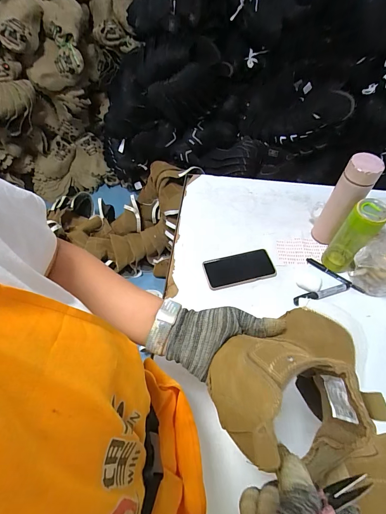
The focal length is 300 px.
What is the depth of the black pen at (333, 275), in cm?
70.7
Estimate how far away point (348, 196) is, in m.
0.652
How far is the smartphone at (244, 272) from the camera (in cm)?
71.2
